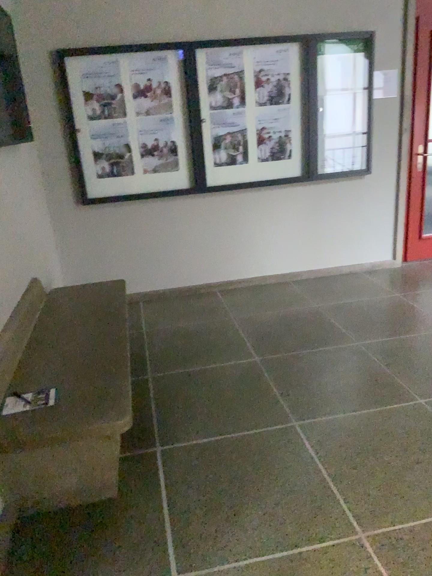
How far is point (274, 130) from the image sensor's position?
13.1 feet

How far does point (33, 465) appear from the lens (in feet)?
6.09

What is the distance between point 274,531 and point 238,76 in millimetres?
3252

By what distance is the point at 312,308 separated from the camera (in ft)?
12.3

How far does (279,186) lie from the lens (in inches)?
163

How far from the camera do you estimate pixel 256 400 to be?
2.58 metres

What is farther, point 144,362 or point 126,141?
point 126,141

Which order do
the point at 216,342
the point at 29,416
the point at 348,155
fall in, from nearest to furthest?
the point at 29,416 → the point at 216,342 → the point at 348,155

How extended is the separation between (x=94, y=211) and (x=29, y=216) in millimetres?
922

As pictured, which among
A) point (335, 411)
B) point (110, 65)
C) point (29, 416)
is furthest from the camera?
point (110, 65)

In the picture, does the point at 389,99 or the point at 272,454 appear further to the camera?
the point at 389,99

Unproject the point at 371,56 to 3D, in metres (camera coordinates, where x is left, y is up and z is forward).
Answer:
(-1.28, 1.85, 3.93)

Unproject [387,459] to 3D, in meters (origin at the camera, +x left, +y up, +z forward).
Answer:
(-0.74, -0.77, 2.08)

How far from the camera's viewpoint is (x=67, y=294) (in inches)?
121

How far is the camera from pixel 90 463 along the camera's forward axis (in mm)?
1898

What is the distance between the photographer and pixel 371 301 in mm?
3760

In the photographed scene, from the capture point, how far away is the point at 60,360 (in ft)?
7.23

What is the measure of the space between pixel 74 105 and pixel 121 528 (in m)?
2.97

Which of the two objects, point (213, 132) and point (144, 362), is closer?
point (144, 362)

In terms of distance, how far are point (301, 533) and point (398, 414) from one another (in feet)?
2.97

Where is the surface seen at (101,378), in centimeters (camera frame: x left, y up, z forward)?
(48, -41, 202)

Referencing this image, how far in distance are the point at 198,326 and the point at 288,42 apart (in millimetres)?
2333

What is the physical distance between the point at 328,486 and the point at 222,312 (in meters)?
1.96
